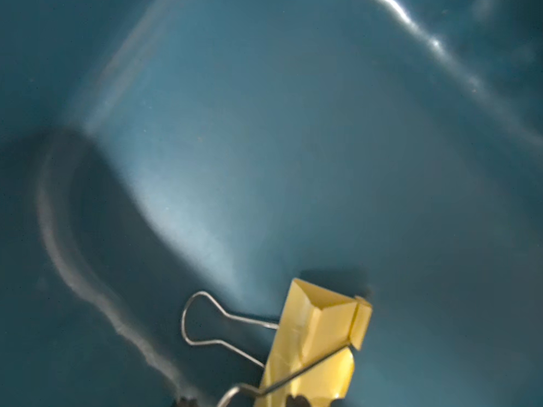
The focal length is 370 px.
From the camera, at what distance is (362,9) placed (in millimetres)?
110

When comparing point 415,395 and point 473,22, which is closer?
point 473,22

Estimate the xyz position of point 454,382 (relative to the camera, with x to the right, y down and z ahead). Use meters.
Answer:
(0.061, 0.056, 0.128)

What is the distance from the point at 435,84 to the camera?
4.47 inches

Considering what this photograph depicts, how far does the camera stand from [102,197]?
12.0cm

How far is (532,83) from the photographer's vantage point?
0.366 feet

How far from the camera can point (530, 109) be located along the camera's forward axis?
11.4 cm

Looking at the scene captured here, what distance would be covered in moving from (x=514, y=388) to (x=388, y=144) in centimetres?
8.7

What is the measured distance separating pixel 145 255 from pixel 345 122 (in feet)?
0.253

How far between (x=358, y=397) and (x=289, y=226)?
6.1 cm

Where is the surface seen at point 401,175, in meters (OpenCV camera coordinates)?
(0.040, -0.008, 0.119)

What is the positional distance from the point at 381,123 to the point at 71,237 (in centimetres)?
10.8

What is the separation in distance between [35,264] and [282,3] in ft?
0.356

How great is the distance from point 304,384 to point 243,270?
39 millimetres

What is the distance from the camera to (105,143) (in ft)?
0.385

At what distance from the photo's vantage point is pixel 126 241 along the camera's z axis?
0.122 meters

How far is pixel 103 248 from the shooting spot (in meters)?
0.123

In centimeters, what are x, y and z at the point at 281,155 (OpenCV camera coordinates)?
(0.3, -1.4, 11.8)

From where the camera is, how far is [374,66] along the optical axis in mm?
113
